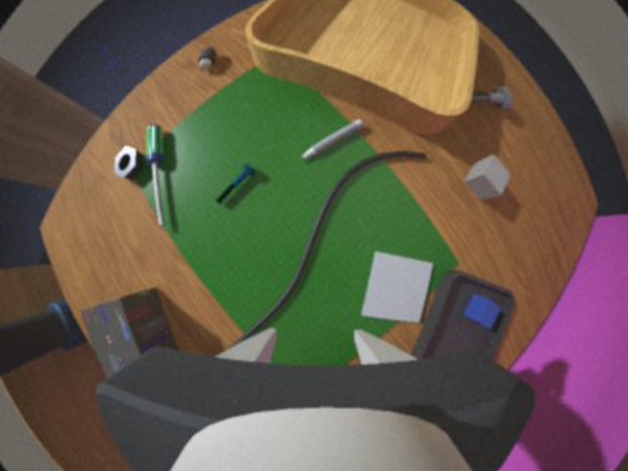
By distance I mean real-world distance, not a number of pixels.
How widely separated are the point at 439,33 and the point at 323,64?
0.268 metres

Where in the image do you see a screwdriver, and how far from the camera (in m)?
(155, 160), 0.237 m

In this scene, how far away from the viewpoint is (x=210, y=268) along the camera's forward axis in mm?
251

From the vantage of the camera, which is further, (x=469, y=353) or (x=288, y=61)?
(x=288, y=61)

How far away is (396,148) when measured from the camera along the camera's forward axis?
10.27 inches

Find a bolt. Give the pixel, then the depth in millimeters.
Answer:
[237,182], 244 millimeters

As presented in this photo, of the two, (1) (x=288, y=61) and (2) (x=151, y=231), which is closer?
(1) (x=288, y=61)

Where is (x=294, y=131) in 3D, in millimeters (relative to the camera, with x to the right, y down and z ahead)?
(-23, -120, 257)

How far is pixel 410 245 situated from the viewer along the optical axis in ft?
0.839

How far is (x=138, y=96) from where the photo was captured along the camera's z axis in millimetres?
258

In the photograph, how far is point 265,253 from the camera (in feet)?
0.829

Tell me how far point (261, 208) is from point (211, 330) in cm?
15.6

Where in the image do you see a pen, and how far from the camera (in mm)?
(333, 138), 249 mm

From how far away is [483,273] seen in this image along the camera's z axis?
0.848ft

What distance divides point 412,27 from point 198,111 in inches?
14.00

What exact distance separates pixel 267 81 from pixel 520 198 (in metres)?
0.395

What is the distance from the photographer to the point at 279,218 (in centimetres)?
25.4

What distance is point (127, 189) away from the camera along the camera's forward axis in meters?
0.253

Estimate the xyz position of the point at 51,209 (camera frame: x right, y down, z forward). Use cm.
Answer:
(-48.5, -5.6, 24.9)

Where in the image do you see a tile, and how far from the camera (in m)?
[396, 288], 0.250 m

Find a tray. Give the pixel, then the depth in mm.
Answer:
(454, 320), 251 mm

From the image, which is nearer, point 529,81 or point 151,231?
point 151,231

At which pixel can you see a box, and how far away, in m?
[127,329], 0.179 m
